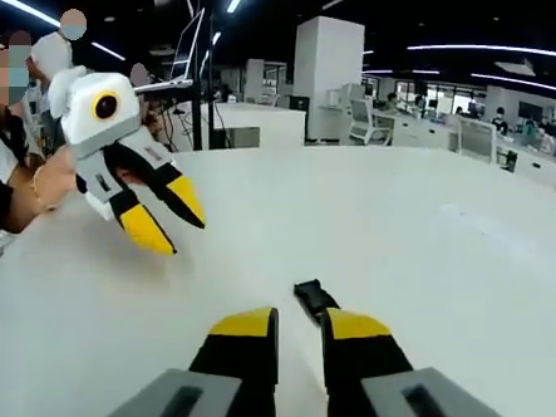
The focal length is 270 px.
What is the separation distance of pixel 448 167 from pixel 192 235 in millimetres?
647

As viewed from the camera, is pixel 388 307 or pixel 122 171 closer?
pixel 388 307

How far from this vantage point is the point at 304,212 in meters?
0.322

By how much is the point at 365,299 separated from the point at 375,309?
0.013m

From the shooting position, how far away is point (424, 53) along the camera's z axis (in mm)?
3998

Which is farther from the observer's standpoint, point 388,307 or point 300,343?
point 388,307

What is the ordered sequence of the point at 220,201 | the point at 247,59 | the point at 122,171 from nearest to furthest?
the point at 122,171
the point at 220,201
the point at 247,59

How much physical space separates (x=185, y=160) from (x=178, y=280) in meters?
0.413

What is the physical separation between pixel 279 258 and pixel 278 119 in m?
2.021

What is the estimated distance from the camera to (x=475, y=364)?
0.111 metres

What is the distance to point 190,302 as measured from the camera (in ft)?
0.585

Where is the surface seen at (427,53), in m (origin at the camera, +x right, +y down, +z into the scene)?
(2.912, -3.094, 3.956)

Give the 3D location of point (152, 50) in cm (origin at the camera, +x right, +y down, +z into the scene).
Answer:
(-249.6, -293.2, 396.8)

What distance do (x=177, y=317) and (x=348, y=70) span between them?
4711mm

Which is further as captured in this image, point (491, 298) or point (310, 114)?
point (310, 114)

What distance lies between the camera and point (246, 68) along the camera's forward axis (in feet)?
16.559

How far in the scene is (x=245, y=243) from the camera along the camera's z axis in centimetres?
25.7

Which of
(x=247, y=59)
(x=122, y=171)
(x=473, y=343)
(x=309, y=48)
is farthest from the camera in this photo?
(x=247, y=59)

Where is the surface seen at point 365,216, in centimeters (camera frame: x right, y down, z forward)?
(10.8, 1.1, 31.4)

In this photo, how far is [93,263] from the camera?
0.669ft

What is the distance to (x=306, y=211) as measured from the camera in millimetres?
325

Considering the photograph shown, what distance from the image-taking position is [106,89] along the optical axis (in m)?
0.175

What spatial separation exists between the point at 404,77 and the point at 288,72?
247.0cm
